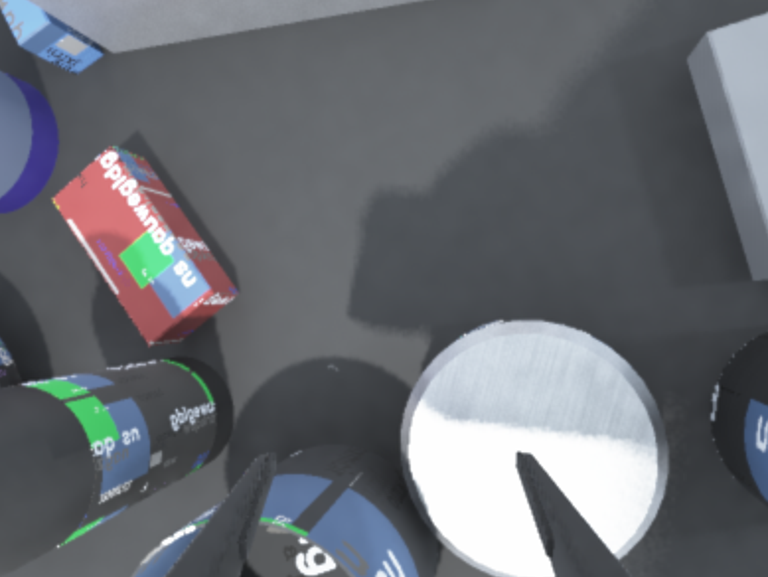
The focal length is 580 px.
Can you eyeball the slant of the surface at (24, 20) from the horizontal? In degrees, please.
0
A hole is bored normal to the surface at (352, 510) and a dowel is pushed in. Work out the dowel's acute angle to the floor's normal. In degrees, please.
90
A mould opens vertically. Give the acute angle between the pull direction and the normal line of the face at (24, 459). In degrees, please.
68
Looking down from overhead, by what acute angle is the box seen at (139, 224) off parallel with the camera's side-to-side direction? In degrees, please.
53
